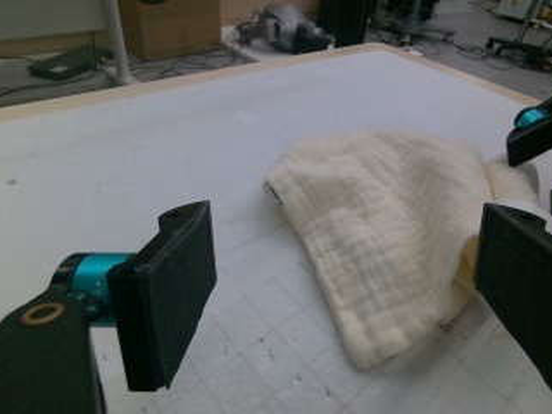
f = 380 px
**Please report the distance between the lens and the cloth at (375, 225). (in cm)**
21.5 centimetres, roughly.

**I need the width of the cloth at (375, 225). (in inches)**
Something like 4.2 inches.

